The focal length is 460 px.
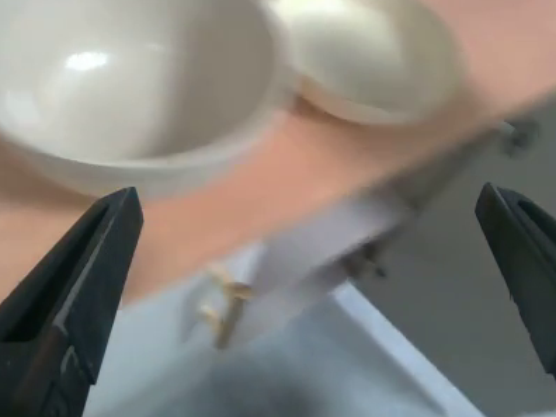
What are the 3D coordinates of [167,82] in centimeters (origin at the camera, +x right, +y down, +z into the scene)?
(-6.2, -7.2, 26.1)

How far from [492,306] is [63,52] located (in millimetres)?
724

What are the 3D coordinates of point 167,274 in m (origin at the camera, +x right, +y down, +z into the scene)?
(-0.053, 0.032, 0.221)

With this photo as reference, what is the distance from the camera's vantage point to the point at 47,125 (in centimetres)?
23.3

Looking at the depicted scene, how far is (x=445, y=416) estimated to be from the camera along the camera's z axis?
100.5 cm

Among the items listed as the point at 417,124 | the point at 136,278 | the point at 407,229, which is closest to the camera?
the point at 136,278

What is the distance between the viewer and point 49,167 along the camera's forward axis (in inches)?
7.12

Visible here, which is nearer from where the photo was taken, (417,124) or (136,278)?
(136,278)

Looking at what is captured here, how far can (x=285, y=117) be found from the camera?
0.921ft

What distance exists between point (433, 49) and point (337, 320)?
809 mm

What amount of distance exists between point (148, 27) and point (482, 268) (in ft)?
2.086

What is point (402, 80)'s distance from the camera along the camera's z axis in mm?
317

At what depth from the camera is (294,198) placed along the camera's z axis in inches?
10.19

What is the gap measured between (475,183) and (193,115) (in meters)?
0.502

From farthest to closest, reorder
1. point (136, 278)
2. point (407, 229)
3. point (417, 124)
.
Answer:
1. point (407, 229)
2. point (417, 124)
3. point (136, 278)

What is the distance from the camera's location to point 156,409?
34.05 inches

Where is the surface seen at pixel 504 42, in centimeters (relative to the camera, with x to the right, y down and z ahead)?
(18.8, -13.7, 38.1)

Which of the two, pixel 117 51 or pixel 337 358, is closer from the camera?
pixel 117 51

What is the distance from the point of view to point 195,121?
0.824 feet

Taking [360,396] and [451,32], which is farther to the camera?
[360,396]

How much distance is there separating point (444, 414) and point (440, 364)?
0.173 m

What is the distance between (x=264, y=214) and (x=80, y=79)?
125mm

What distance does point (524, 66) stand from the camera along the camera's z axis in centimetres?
37.4
